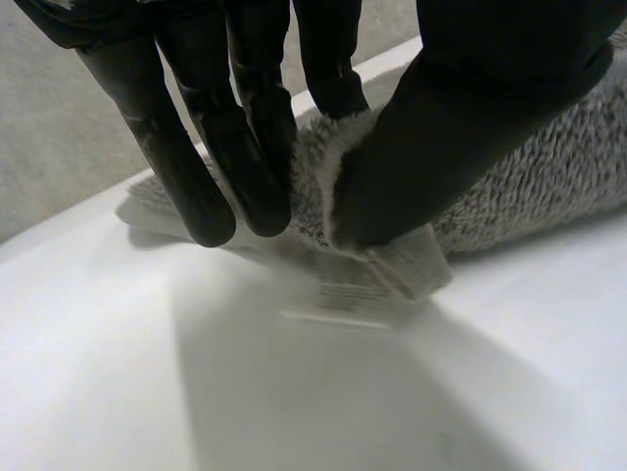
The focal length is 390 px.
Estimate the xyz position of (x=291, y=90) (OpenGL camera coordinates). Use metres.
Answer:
(-0.037, 0.236, -0.612)

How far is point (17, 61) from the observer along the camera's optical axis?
0.476 metres

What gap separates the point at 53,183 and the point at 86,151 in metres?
0.065

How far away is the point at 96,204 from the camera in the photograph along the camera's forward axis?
1.638 ft

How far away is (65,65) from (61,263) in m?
0.314

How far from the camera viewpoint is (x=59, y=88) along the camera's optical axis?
50.1 centimetres

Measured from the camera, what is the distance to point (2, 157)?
50.4 centimetres

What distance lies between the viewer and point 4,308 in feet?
0.968

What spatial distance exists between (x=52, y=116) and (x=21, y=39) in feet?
0.298

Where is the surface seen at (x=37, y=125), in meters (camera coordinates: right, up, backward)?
(-0.368, 0.151, -0.506)

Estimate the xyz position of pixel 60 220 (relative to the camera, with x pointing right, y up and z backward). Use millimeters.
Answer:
(-337, 24, -505)

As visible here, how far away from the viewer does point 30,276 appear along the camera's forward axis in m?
0.330

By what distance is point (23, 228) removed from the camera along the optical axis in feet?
1.769

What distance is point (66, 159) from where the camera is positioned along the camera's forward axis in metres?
0.531

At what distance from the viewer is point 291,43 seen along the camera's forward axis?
59.0 centimetres
